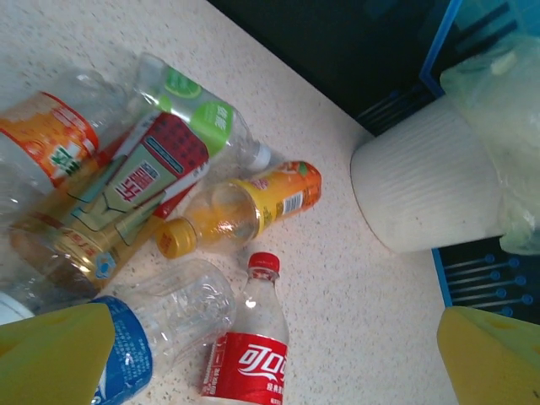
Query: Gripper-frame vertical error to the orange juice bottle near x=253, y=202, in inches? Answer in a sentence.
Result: For the arm to point straight at the orange juice bottle near x=253, y=202, its up/down shift in the gripper frame is 2.4in down.
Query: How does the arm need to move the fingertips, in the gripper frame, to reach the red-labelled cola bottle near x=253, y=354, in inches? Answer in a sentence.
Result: Move 0.6in to the left, 5.4in down and 3.8in forward.
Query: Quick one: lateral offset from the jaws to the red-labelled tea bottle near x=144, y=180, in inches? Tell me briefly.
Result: Looks like 3.5in to the left.
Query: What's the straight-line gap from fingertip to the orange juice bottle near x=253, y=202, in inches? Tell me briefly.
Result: Something like 8.0in.
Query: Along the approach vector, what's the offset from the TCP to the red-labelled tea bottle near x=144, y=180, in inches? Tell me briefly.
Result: Something like 5.4in.
